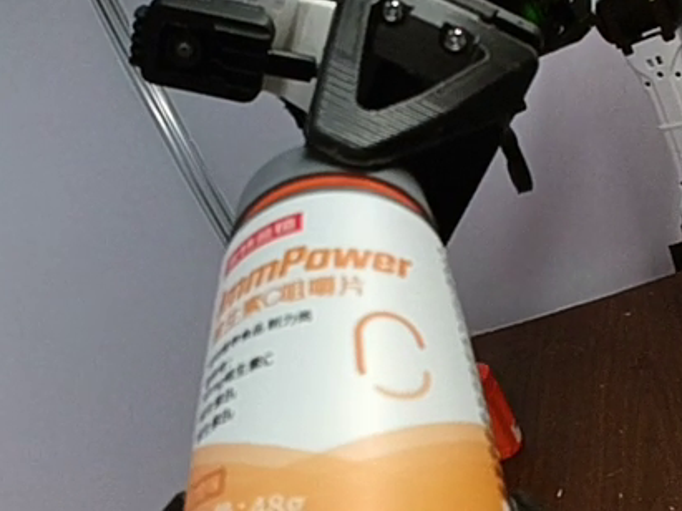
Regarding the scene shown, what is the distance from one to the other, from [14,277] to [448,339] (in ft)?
2.484

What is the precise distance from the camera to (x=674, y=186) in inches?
27.64

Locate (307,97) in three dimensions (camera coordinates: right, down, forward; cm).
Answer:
(-1.3, -6.3, 21.5)

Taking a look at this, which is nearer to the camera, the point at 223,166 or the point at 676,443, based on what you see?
the point at 676,443

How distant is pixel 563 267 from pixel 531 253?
5.6 centimetres

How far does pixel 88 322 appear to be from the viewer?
759mm

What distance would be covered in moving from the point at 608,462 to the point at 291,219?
20.21 inches

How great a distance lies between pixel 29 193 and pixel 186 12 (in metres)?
0.690

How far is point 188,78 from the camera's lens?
20.1 centimetres

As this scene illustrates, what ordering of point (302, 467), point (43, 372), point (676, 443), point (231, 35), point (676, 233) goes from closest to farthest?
point (302, 467)
point (231, 35)
point (676, 443)
point (43, 372)
point (676, 233)

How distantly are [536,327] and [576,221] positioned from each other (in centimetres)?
17.0

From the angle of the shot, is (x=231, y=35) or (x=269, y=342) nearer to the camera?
(x=269, y=342)

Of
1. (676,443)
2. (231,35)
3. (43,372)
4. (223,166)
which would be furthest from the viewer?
(223,166)

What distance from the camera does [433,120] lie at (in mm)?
132

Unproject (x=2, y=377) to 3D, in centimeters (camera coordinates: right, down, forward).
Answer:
(-43.8, 16.1, 62.3)

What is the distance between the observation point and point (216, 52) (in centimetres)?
19.5

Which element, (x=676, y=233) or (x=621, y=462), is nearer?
(x=621, y=462)

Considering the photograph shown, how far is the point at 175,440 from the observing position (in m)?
0.804

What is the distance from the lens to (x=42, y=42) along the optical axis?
0.828m

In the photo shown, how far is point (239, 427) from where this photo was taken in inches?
2.87

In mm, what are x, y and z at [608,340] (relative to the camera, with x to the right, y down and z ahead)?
(346, 113, 665)

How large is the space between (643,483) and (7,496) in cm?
70.8

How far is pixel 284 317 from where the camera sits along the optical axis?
0.087 m
